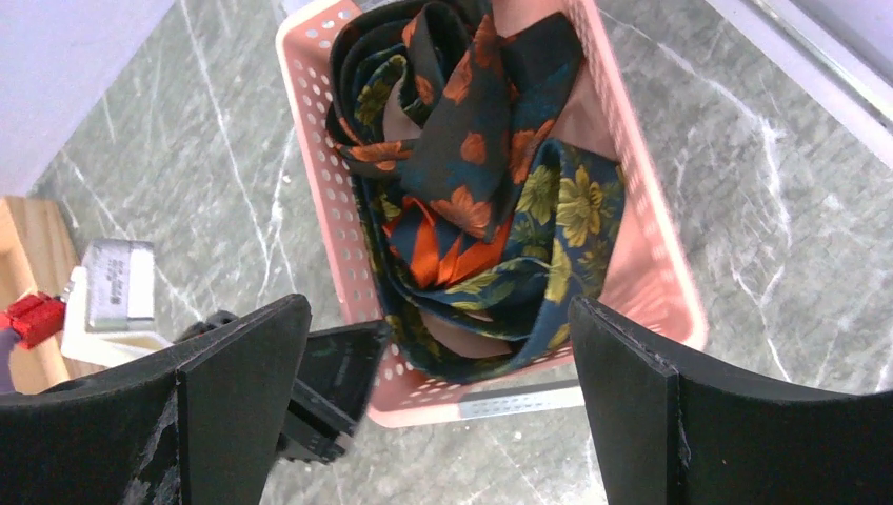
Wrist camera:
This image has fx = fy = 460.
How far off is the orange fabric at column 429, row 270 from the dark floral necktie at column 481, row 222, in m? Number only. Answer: 0.056
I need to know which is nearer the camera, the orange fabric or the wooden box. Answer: orange fabric
